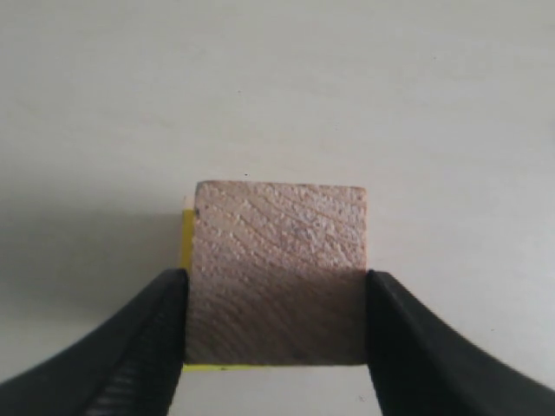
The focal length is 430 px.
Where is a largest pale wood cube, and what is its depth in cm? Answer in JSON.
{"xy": [276, 294], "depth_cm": 10.0}
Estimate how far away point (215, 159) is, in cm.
31.3
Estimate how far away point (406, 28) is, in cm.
36.2
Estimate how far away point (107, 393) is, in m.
0.067
